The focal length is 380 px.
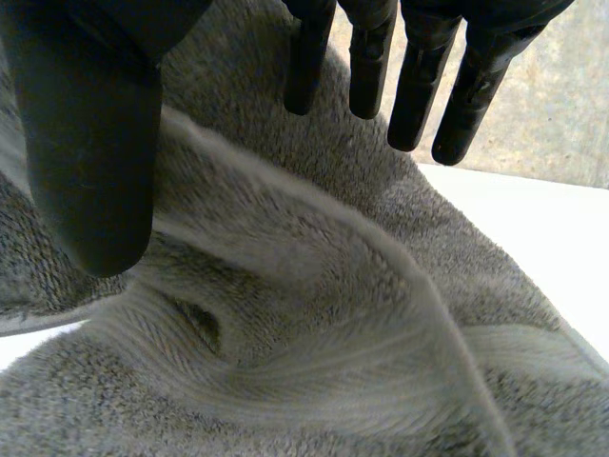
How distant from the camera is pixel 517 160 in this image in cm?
56.9

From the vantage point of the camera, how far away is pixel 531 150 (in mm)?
551

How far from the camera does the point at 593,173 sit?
50.1 centimetres

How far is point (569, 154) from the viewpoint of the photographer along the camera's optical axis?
20.34 inches

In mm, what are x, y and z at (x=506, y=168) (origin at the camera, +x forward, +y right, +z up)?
(583, 322, 90)

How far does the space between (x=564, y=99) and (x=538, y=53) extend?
75 millimetres

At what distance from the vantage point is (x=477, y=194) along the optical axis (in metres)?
0.459

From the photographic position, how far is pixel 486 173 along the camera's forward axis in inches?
23.28

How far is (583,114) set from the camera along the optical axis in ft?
1.624

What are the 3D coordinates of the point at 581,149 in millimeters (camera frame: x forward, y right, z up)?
(505, 382, 103)

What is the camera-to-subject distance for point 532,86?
53.2cm

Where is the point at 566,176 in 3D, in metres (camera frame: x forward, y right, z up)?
(0.525, 0.376, 0.069)

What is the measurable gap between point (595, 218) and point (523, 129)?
0.232 m

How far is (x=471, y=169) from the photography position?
62.5cm

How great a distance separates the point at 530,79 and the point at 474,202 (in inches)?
9.89

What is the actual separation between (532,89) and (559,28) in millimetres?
78
